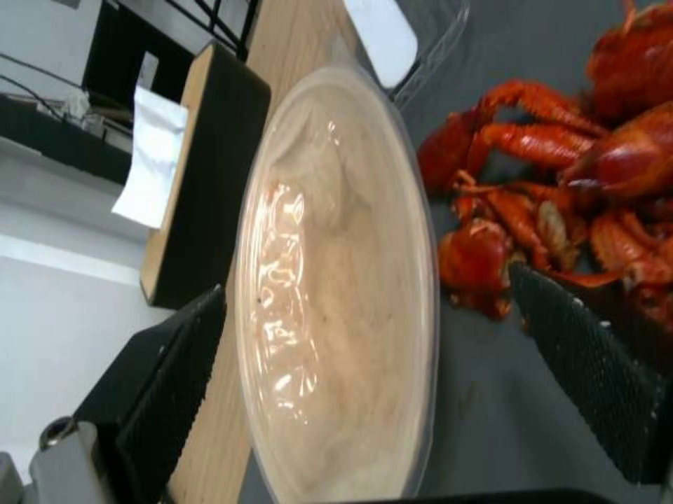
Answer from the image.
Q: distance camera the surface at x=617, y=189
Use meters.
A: 0.139
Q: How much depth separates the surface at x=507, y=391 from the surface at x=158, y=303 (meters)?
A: 0.216
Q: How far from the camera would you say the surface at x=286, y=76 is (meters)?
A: 0.429
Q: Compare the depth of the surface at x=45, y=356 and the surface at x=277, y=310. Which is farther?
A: surface at x=45, y=356
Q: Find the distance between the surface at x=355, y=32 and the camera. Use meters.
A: 0.341
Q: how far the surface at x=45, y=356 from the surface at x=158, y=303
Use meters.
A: 0.143
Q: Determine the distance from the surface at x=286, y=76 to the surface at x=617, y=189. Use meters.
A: 0.371
